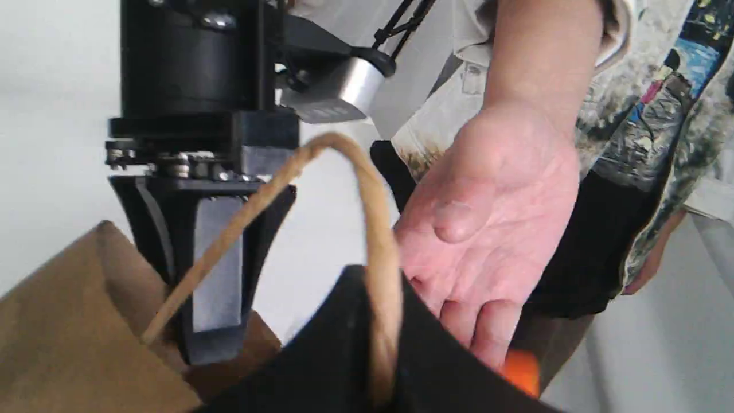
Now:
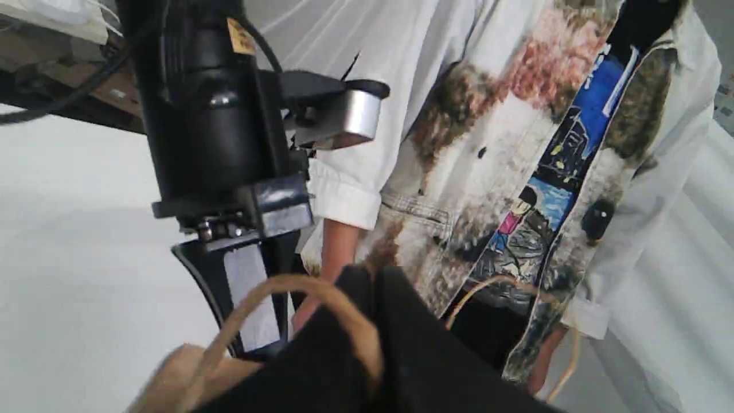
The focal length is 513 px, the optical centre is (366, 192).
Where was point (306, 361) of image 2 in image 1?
on the gripper
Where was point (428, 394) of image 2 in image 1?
on the gripper
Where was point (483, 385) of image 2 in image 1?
on the gripper
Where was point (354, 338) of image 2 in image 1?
on the gripper
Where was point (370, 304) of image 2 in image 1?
on the gripper
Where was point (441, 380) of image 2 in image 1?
on the gripper
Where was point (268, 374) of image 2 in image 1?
on the gripper
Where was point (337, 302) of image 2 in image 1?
on the gripper
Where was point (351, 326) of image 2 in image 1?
on the gripper
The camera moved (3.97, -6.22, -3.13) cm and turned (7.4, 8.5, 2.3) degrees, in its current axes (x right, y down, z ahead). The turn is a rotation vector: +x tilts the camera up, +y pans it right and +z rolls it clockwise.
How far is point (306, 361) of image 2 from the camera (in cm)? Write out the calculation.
In image 1: it moves with the camera, so can't triangulate
Estimated depth ≈ 7.5 cm
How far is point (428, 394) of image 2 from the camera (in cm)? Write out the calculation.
In image 1: it moves with the camera, so can't triangulate
Estimated depth ≈ 6.5 cm
